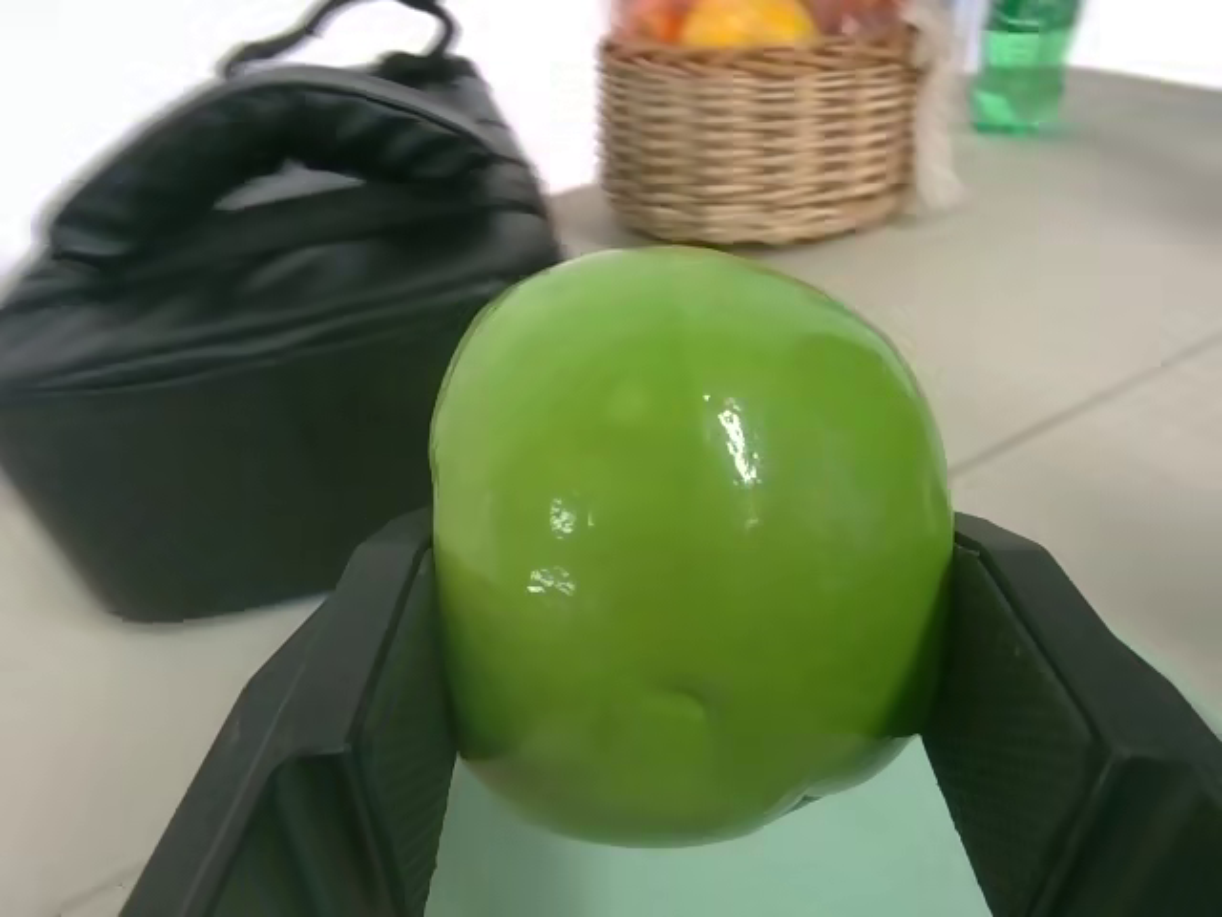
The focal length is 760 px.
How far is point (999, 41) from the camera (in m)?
0.55
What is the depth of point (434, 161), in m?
0.27
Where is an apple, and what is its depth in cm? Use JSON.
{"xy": [694, 524], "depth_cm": 6.9}
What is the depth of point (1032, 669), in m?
0.07
